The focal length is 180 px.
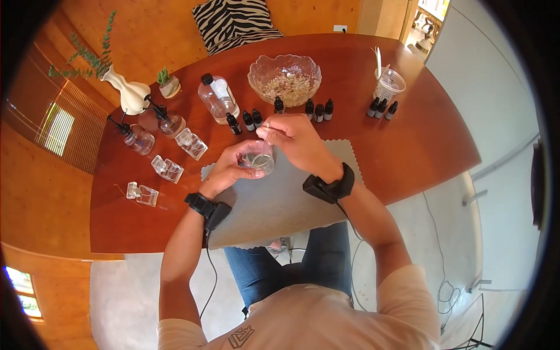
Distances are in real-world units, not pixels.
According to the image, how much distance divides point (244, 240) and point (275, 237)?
0.07 meters

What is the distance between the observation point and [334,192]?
28.3 cm

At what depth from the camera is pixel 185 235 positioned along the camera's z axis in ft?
1.09

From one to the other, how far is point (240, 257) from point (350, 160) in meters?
0.46

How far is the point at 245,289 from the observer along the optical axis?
53.3 centimetres

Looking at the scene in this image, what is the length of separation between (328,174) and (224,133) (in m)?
0.32

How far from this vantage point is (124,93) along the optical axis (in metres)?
0.44

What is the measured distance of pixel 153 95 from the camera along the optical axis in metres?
0.55

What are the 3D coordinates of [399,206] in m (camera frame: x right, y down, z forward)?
(0.988, 0.171, 1.110)

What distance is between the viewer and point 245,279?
1.779 ft

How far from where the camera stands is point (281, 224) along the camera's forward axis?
0.38m

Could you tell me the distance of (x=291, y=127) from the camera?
0.25 m

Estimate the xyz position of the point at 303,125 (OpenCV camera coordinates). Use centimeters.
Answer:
(4.8, -8.6, 24.9)

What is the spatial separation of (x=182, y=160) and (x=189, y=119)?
0.455 feet

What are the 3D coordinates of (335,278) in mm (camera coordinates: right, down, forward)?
(206, 299, 484)

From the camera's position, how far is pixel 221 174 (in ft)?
1.12

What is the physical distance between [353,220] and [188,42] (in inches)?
87.61

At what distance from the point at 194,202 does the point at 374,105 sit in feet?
1.62
